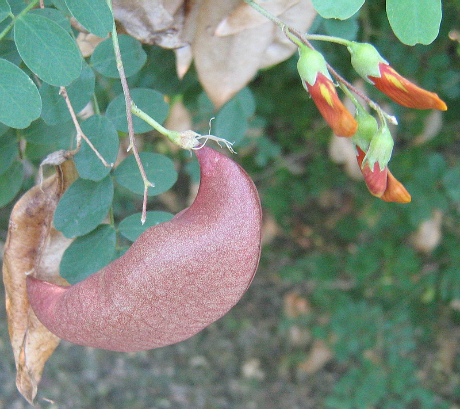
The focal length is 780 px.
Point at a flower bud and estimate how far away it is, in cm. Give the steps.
Pixel: (390, 79)
Edges: (348, 48), (444, 110)
Span in the image = √((444 − 348)² + (110 − 48)²) = 114 px
Physical span ≈ 2.2 cm
Distance = focal length × physical span ÷ span in the image = 780 × 2.2 ÷ 114 = 15.1 cm
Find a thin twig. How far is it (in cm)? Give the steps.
Pixel: (79, 130)
Edges: (59, 88), (106, 167)
Span in the image = √((106 − 59)² + (167 − 88)²) = 92 px
Physical span ≈ 1.9 cm
Distance = focal length × physical span ÷ span in the image = 780 × 1.9 ÷ 92 = 16.1 cm
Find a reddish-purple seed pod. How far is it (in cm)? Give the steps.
Pixel: (167, 271)
Edges: (66, 340), (260, 205)
Span in the image = √((260 − 66)² + (340 − 205)²) = 236 px
Physical span ≈ 4.4 cm
Distance = focal length × physical span ÷ span in the image = 780 × 4.4 ÷ 236 = 14.5 cm
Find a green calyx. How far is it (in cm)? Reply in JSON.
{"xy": [379, 148], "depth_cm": 14.9}
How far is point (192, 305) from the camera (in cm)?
14.8
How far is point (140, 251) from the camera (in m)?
0.15
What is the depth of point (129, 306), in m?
0.15
